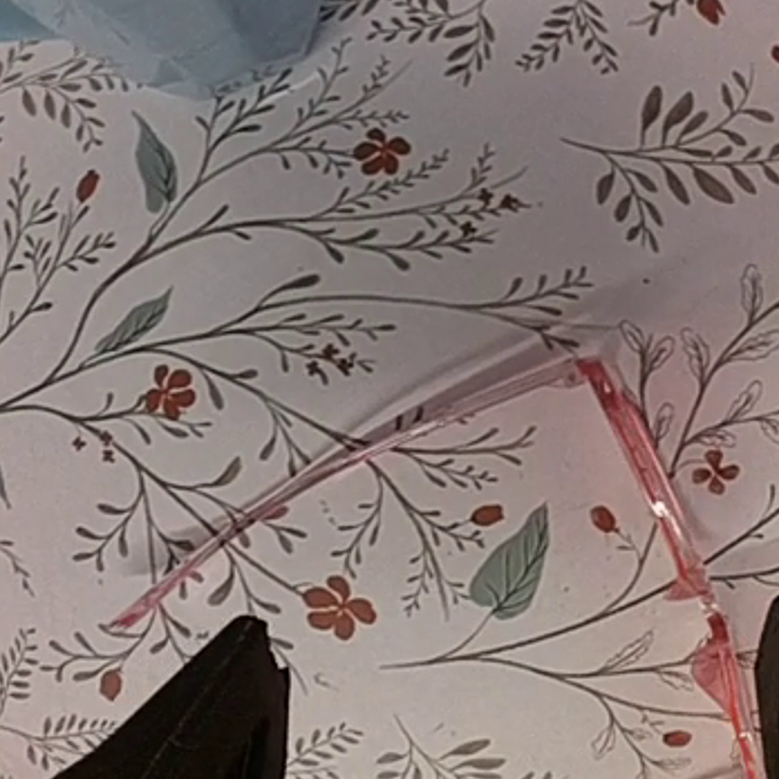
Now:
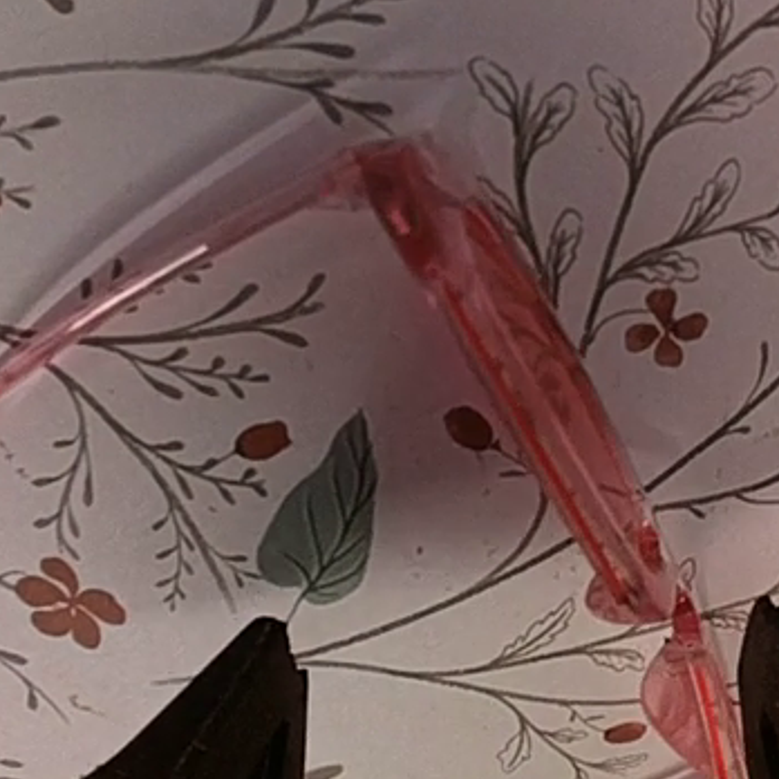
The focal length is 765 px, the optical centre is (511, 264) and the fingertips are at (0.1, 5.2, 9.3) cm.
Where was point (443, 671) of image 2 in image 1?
[567, 673]
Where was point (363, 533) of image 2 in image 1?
[535, 576]
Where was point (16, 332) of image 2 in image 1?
[350, 439]
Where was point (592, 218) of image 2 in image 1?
[678, 409]
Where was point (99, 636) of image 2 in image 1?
[352, 631]
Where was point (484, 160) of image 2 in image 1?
[624, 374]
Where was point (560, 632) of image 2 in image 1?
[643, 654]
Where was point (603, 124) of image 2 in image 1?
[687, 359]
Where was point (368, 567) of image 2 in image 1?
[534, 597]
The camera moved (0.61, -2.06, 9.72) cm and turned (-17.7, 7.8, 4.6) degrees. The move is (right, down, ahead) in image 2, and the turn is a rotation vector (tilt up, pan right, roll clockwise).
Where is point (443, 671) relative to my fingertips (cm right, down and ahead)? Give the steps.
Match in image 1: (567, 673)
Lens distortion: large, but it has little effect on this depth
Corrected for the turn = (567, 673) rotated by (17.7, -7.8, -4.6) degrees = (482, 403)
Disparity in y = 403 - 671 = -268 px
Pixels from centre = 403 - 264 = 139 px
Depth = (focal length × move down - pixels from centre × move ahead) / disparity = (765 × (-2.06) - 139 × 9.72) / (-268) = (-1575.9 - 1351.08) / (-268) = -2926.98 / (-268) = 10.9 cm
Right of the camera ≈ -1.1 cm
Down from the camera ≈ 6.4 cm
From the fingertips = (right, down, depth) - fingertips = (-1.1, 6.4, 10.9) - (0.1, 5.2, 9.3) = (-1.2, 1.2, 1.6) cm
Is that point where the fingertips would close? maybe
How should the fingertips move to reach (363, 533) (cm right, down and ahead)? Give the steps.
Match in image 1: (535, 576)
Lens distortion: large, but it has little effect on this depth
Corrected for the turn = (535, 576) rotated by (17.7, -7.8, -4.6) degrees = (446, 326)
Disparity in y = 326 - 533 = -207 px
Pixels from centre = 326 - 264 = 62 px
Depth = (focal length × move down - pixels from centre × move ahead) / disparity = (765 × (-2.06) - 62 × 9.72) / (-207) = (-1575.9 - 602.64) / (-207) = -2178.54 / (-207) = 10.5 cm
Right of the camera ≈ -2.1 cm
Down from the camera ≈ 3.9 cm
From the fingertips = (right, down, depth) - fingertips = (-2.1, 3.9, 10.5) - (0.1, 5.2, 9.3) = (-2.2, -1.3, 1.2) cm
Is that point where the fingertips would close? no
